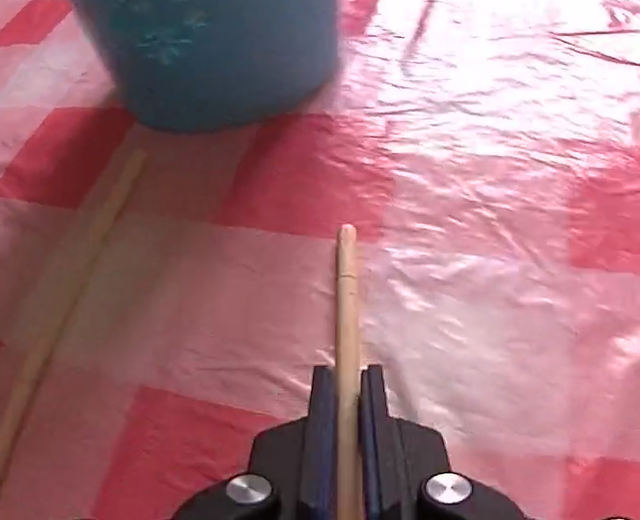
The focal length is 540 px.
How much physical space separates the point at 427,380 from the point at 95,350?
94 millimetres

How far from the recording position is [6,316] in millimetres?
159

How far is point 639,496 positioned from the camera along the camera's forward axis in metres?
0.101

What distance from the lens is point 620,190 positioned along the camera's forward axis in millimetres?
157

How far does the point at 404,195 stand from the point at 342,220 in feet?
0.071

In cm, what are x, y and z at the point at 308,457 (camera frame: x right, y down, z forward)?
(-0.2, 3.4, 9.0)

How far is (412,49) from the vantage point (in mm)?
217

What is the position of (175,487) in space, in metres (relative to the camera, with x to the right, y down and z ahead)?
(-0.036, 0.056, 0.121)

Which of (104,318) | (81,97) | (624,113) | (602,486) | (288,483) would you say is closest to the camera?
(288,483)

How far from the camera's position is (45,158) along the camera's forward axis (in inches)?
8.09

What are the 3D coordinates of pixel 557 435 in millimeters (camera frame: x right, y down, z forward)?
(56, 42, 115)

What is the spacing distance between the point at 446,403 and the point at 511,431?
0.017 meters

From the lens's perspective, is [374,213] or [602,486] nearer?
[602,486]

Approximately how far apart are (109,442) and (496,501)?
10.0 centimetres

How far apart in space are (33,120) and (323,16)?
144 millimetres

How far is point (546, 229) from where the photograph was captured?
0.153m

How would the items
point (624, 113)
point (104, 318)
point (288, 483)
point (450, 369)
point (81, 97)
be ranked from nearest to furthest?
point (288, 483)
point (450, 369)
point (104, 318)
point (624, 113)
point (81, 97)

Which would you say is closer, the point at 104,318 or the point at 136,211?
the point at 104,318

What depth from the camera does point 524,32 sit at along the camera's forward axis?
21.6cm

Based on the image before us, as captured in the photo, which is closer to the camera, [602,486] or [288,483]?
[288,483]

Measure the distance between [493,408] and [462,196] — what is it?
0.231 feet

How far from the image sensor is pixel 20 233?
18.1cm

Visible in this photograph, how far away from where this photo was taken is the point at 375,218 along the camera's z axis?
164 mm
